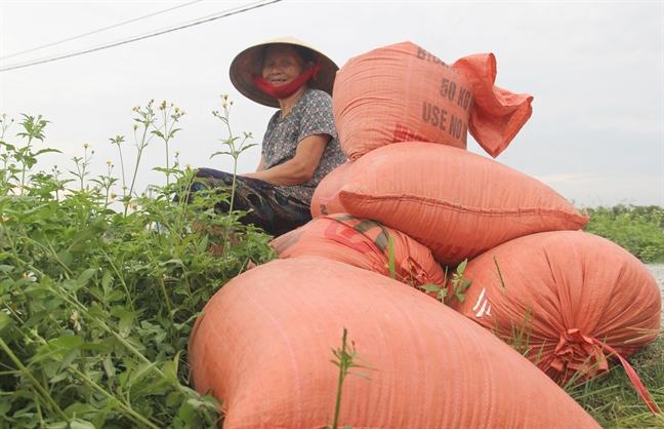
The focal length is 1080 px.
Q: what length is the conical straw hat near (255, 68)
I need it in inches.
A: Approx. 16.9 in
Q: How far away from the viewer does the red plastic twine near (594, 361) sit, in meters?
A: Approx. 2.891 m
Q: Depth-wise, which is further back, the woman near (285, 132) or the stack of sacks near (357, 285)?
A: The woman
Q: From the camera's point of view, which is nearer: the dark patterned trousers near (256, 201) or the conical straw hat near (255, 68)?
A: The dark patterned trousers
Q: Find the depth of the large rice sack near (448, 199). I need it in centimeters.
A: Approx. 302.0 cm
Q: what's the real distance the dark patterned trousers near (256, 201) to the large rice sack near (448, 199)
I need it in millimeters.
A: Approx. 884 mm
